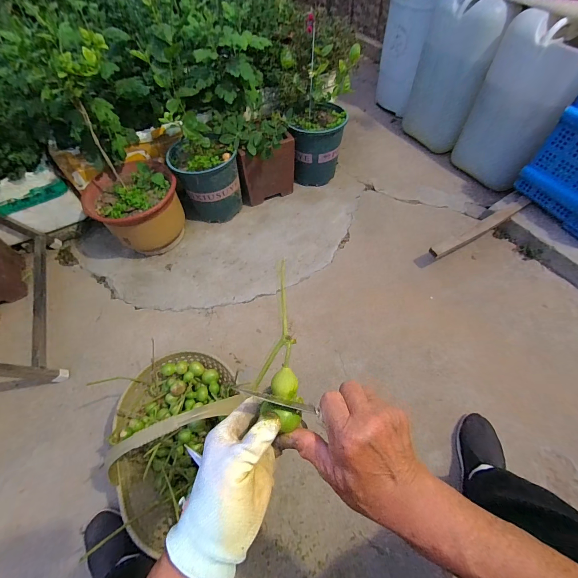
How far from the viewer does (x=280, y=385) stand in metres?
0.30

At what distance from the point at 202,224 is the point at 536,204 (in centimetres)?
119.2

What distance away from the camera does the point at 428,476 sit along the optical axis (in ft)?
0.88

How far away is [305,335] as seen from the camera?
88.8cm

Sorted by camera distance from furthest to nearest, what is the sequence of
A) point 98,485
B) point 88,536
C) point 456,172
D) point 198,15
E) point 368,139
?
point 368,139 → point 456,172 → point 198,15 → point 98,485 → point 88,536

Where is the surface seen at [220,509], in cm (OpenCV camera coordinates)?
(-5.7, 18.1, 23.7)

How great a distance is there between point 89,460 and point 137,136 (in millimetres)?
993

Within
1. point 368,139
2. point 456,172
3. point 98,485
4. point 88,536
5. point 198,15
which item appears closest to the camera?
point 88,536

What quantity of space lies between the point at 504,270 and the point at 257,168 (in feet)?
3.02

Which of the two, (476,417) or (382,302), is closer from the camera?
(476,417)

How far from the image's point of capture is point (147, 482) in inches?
25.62

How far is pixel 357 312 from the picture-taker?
3.043 ft

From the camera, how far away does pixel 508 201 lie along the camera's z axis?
100.6cm

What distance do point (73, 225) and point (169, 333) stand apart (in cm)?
62.3

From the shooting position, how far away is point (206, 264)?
104.7cm

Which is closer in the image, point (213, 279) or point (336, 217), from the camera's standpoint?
point (213, 279)

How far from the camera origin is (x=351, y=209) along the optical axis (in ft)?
3.79

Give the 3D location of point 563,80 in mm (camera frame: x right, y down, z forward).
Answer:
(783, -595, 822)

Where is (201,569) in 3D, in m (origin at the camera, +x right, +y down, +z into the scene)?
(-0.070, 0.224, 0.230)

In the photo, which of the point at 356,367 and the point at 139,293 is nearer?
the point at 356,367

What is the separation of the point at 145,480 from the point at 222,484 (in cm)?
55.6

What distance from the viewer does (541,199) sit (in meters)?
0.96

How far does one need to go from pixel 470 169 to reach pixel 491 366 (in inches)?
32.16
